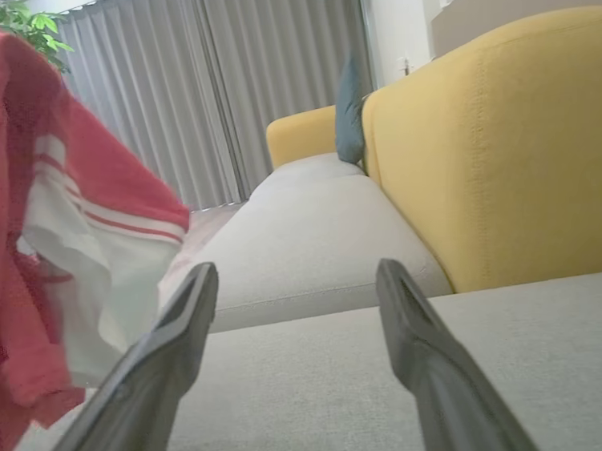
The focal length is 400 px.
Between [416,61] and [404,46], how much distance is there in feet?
0.81

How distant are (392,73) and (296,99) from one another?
1231mm

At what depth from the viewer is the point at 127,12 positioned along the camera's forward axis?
3604mm

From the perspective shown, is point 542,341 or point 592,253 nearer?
point 542,341

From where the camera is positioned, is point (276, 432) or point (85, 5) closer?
point (276, 432)

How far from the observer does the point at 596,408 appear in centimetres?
25.6

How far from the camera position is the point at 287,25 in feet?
11.67

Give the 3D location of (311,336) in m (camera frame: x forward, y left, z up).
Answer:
(0.433, -0.011, -0.123)

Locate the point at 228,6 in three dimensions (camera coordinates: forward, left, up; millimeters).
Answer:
(3569, 644, 1948)

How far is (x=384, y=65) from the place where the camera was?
2.95 m

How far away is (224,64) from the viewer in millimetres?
3676

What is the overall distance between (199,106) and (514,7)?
3.20 m

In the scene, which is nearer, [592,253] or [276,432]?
[276,432]

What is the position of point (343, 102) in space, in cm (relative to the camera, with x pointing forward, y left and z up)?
(193.2, -20.3, 58.9)

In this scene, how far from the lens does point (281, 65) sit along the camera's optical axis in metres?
3.63

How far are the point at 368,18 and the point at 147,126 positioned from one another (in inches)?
87.86

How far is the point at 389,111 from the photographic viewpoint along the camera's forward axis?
1.13 metres

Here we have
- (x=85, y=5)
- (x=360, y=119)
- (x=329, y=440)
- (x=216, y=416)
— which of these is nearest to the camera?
(x=329, y=440)

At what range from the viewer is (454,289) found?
0.68 meters

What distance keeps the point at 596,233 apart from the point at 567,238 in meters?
0.04

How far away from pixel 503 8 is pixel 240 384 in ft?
3.71

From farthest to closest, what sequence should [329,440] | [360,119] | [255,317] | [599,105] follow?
[360,119] > [255,317] > [599,105] > [329,440]

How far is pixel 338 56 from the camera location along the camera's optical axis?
3567 mm
